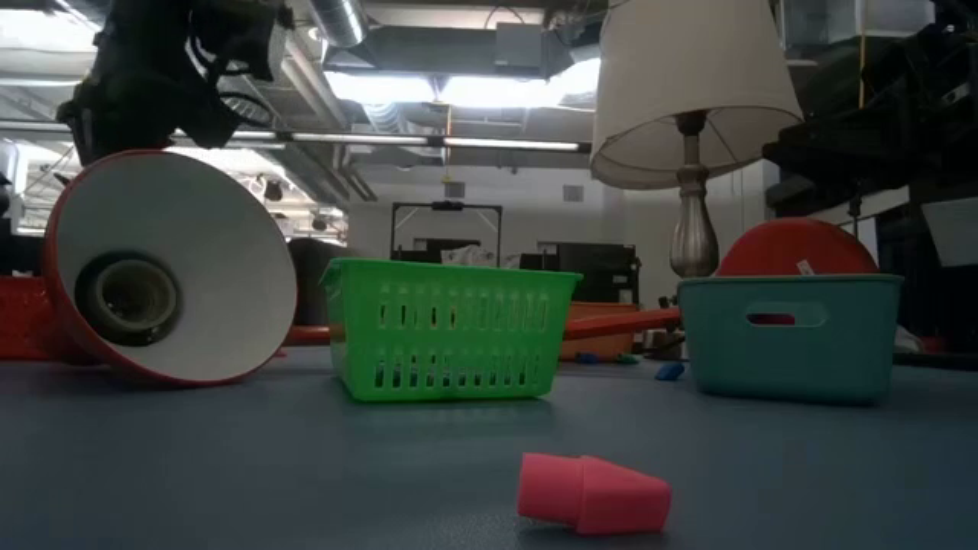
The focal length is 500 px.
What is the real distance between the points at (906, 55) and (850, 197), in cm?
11.7
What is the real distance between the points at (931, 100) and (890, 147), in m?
0.054
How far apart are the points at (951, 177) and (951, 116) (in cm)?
7.2
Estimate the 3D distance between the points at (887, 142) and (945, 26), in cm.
9.3
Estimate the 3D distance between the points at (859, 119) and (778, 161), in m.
0.059
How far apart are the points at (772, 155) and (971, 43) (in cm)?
13.0
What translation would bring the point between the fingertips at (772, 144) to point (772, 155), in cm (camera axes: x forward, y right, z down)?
1.1, 0.7, 0.6
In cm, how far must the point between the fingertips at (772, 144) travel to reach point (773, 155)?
1.5
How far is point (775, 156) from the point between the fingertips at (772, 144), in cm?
1.6
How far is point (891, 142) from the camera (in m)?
0.352
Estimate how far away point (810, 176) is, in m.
0.411
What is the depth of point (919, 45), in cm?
37.0
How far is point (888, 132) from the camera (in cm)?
35.5
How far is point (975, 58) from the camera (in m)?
0.301
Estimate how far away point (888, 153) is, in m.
0.354
